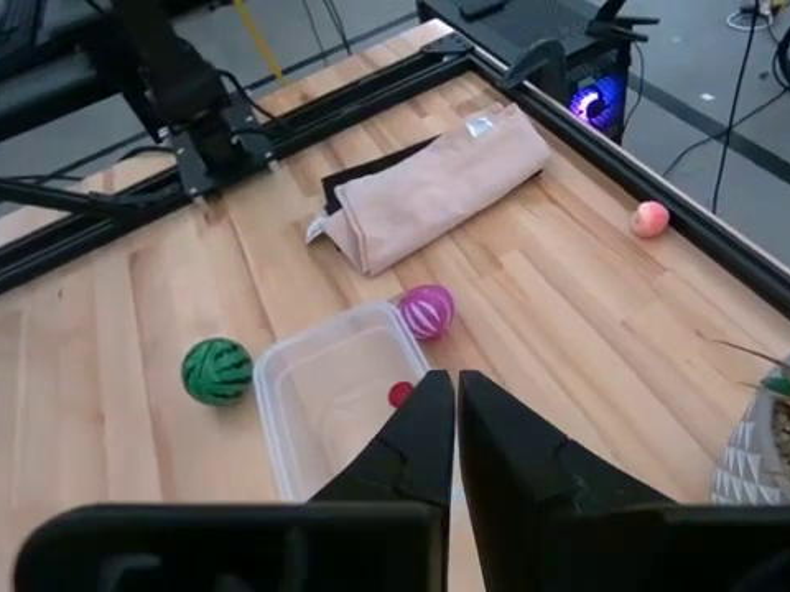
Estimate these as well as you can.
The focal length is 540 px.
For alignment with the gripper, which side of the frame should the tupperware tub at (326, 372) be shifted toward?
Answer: Right
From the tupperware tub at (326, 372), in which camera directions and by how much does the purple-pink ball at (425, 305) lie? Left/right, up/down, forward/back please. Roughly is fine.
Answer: Right 8 centimetres / up 6 centimetres / forward 1 centimetre
